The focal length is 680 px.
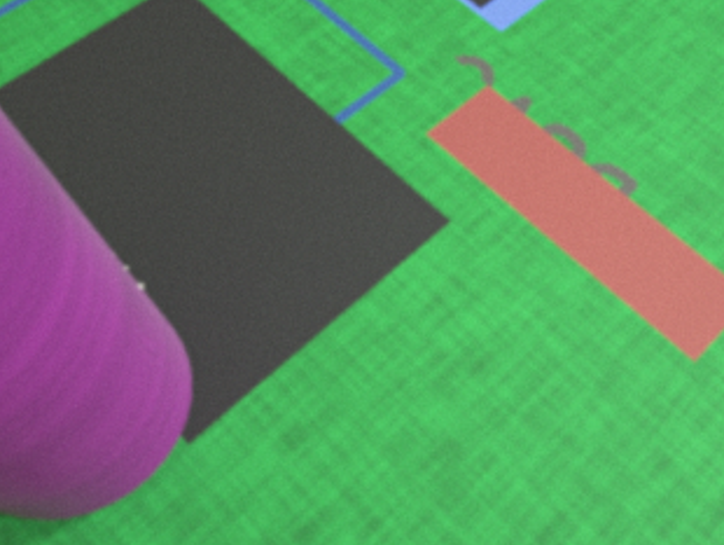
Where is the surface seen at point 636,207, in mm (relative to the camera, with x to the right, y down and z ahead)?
(67, -16, 162)

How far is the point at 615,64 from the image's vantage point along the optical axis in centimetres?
18.2

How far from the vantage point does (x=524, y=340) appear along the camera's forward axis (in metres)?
0.147

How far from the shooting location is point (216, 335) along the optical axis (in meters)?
0.151

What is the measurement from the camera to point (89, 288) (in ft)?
0.327

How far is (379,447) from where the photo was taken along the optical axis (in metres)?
0.138

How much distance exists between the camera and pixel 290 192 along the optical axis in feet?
0.550

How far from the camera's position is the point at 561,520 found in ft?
0.424

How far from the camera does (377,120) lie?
0.176m

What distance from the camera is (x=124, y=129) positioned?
0.178m

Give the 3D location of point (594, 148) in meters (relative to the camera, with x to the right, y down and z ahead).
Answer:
(0.059, -0.031, 0.170)
